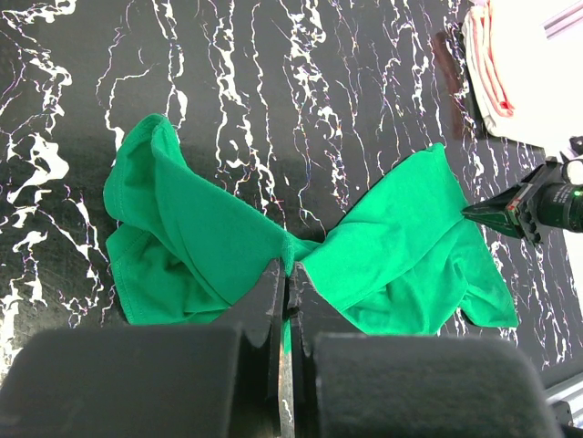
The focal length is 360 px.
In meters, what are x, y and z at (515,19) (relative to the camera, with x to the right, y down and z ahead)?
(0.410, -0.374, 0.648)

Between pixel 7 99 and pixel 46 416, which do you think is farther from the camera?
pixel 7 99

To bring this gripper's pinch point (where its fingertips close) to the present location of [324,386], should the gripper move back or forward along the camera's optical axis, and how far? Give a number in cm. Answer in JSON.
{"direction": "back", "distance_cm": 11.6}

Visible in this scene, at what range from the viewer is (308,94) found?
0.435 m

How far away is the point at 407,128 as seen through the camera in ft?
1.709

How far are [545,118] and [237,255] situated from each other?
72.8 centimetres

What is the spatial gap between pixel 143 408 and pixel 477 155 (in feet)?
2.219

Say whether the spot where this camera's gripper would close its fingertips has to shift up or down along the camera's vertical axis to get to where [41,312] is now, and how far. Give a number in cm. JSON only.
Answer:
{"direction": "down", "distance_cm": 4.7}

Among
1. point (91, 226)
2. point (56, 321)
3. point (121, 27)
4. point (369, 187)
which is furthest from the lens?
point (369, 187)

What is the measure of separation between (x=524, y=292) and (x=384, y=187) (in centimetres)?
34.5

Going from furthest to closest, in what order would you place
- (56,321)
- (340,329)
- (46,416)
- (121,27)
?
(121,27) → (56,321) → (340,329) → (46,416)

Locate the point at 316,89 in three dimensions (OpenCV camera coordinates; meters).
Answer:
(0.030, -0.166, 0.444)

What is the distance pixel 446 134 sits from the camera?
1.870 feet

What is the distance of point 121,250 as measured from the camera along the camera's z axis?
28.7cm

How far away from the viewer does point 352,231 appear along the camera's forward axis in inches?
15.35

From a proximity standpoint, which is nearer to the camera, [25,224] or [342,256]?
[25,224]

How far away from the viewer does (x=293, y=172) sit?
40.1cm

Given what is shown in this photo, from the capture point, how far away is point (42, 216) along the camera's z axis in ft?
0.891

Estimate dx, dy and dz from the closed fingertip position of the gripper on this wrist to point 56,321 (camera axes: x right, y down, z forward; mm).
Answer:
(-175, 55, 115)

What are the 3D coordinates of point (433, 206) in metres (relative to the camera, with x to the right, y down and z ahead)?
(0.199, -0.022, 0.502)

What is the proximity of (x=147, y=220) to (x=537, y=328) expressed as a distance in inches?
25.45

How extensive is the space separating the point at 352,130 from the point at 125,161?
0.954 feet

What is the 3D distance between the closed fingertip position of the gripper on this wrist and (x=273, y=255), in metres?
0.012

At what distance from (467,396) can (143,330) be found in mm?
31

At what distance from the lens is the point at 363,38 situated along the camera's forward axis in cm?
50.9

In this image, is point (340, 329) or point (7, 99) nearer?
point (340, 329)

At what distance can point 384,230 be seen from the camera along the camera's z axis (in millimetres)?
430
